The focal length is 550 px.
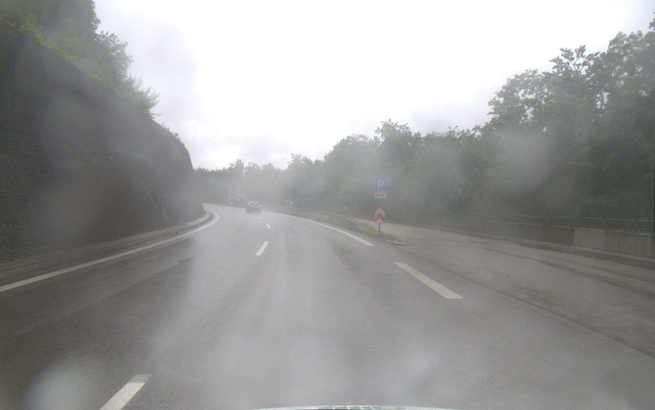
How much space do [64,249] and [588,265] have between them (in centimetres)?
1474

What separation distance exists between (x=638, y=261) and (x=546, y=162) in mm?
23439

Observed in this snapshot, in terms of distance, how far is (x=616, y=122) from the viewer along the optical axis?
28.6 meters

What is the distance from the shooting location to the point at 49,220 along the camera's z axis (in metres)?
15.1

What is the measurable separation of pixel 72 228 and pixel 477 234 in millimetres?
23043

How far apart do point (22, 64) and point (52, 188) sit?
3531mm

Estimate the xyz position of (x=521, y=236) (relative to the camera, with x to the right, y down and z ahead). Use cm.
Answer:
(972, 170, 2845)

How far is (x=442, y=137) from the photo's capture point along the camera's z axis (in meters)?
56.0

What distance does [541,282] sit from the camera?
11.3 meters

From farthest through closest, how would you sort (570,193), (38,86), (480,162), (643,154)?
1. (480,162)
2. (570,193)
3. (643,154)
4. (38,86)

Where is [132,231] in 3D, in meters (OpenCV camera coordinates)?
(-8.09, 1.13, 22.20)

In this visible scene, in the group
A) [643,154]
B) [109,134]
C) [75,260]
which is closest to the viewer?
[75,260]

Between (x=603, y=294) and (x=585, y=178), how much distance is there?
21.6 meters

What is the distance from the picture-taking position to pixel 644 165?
27.0 meters

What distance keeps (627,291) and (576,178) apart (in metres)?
21.0

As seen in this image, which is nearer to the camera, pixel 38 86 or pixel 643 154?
pixel 38 86

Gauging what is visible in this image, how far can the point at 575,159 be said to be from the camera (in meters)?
31.0

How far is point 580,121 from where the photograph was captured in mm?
35144

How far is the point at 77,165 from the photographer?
18.0m

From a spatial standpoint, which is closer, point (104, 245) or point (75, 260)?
point (75, 260)

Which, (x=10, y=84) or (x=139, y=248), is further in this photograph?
(x=139, y=248)

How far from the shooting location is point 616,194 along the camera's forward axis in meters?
28.3

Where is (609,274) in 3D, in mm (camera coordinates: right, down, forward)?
(6740, 1693, 13437)
